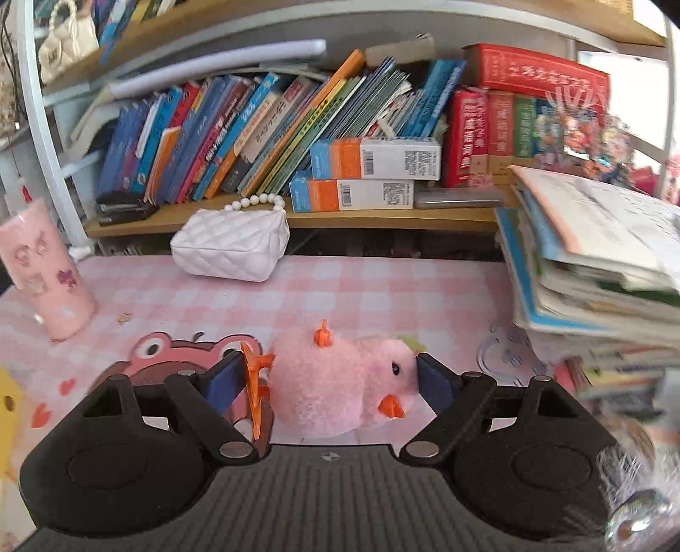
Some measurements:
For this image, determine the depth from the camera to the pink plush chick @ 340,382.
110 mm
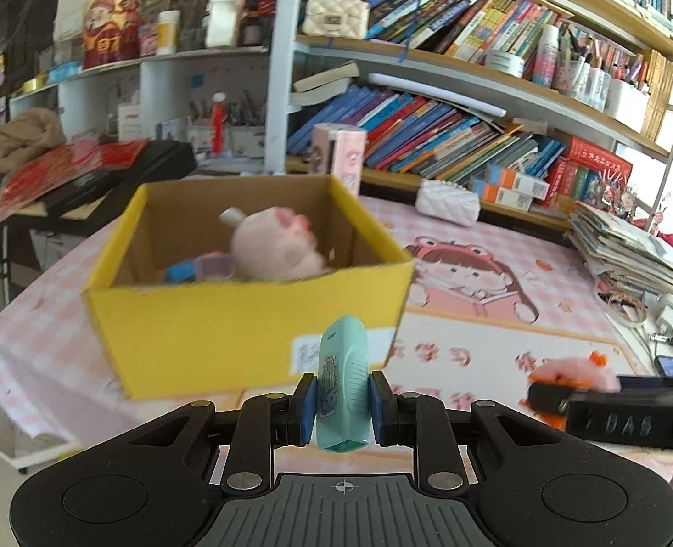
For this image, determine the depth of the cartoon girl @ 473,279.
482 mm
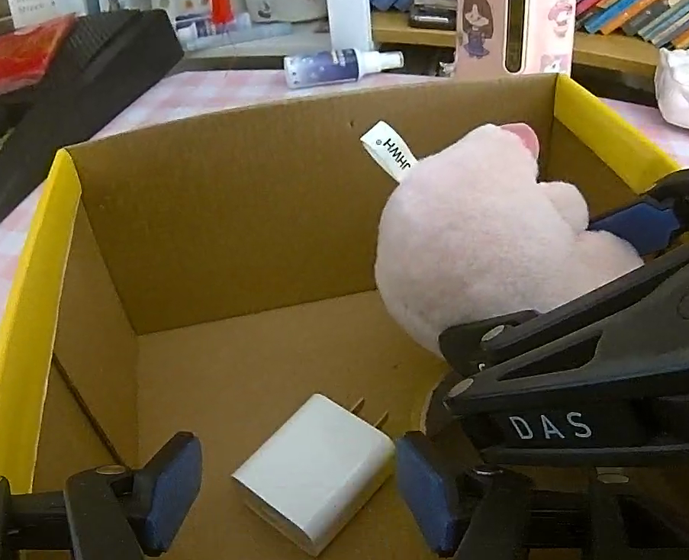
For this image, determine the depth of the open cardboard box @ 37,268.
167 mm
